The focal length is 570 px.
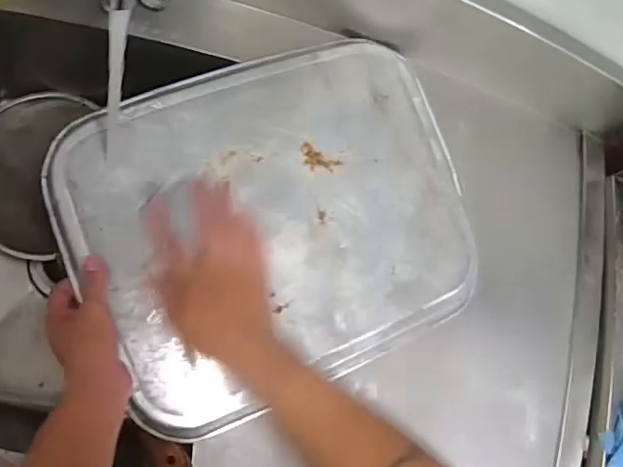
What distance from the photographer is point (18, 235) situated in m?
0.670

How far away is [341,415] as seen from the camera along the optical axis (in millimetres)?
447

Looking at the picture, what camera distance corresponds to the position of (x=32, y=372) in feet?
2.369

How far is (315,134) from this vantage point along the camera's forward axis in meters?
0.627

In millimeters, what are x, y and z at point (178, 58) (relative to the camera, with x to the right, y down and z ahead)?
(-184, -245, 760)

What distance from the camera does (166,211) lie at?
0.559 meters

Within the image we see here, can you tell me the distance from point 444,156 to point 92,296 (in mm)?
435

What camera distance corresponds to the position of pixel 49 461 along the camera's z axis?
40.0 centimetres

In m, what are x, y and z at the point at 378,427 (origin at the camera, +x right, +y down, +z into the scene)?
(0.055, 0.155, 0.441)

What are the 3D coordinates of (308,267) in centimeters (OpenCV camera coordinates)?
(-0.3, 3.5, 60.2)

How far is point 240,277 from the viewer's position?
1.764 feet

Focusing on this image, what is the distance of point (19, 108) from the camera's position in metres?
0.755

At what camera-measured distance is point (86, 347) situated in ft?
1.546
